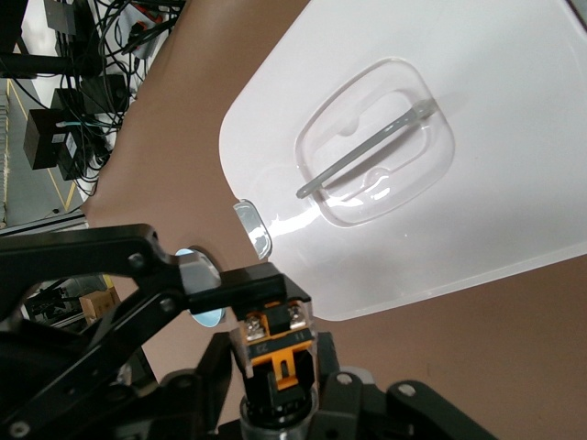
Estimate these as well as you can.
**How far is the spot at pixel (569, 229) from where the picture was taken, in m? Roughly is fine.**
~0.19 m

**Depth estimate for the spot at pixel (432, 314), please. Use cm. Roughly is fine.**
~43 cm

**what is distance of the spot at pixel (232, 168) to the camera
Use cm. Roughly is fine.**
~37 cm

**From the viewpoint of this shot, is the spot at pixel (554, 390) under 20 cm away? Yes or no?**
No

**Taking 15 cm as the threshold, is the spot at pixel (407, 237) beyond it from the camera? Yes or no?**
Yes

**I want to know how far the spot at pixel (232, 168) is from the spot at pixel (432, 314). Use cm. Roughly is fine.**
~29 cm

